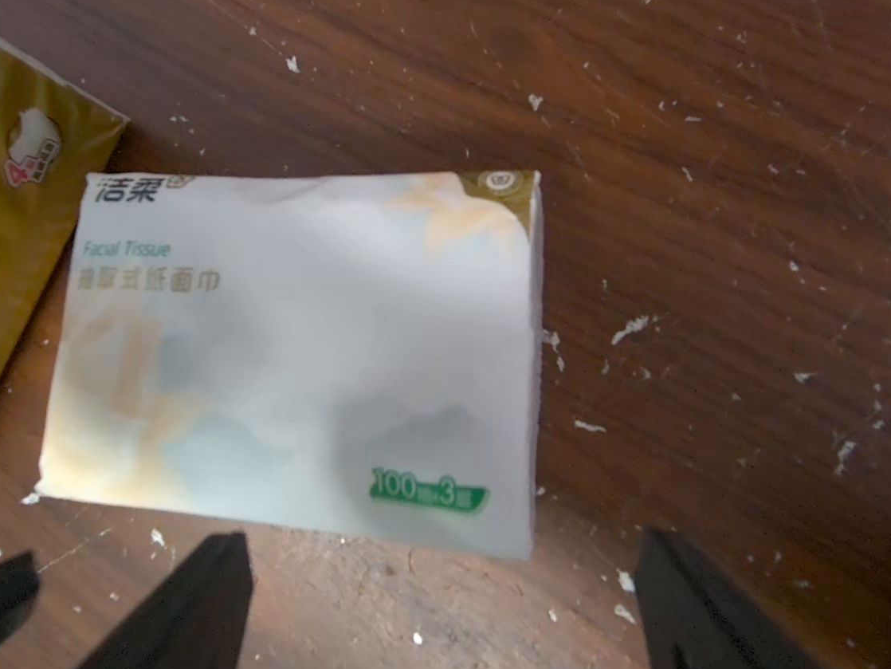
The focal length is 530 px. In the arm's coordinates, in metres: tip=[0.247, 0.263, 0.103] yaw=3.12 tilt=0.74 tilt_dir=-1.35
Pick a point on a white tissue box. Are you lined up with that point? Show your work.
White tissue box: at (295, 360)
Going straight down, the gripper lands at: (473, 529)
Gap right in the image ≈ -0.044 m
Gap up in the image ≈ 0.037 m
Image right, in the arm's axes = (cos(yaw), sin(yaw)) = (cos(3.12), sin(3.12)) = (-1.000, 0.022)
Image up, in the arm's axes = (-sin(yaw), cos(yaw)) = (-0.022, -1.000)
Move = gap right · image right + gap up · image up = -0.044 · (-1.000, 0.022) + 0.037 · (-0.022, -1.000) = (0.043, -0.038) m
Target = tip + move = (0.247, 0.263) + (0.043, -0.038) = (0.290, 0.225) m
Distance to move = √(0.043² + (-0.038)²) = 0.057 m
Lined up (within 0.02 m)? 0.057 ≥ 0.02, so no
